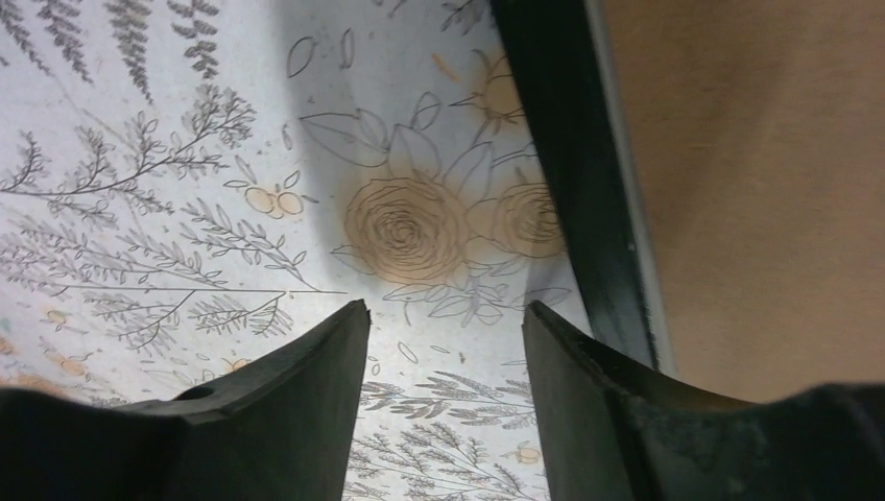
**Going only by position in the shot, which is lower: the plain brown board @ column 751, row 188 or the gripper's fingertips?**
The gripper's fingertips.

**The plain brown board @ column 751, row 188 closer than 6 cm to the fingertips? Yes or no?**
No.

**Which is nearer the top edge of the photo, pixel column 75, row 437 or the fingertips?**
The fingertips.

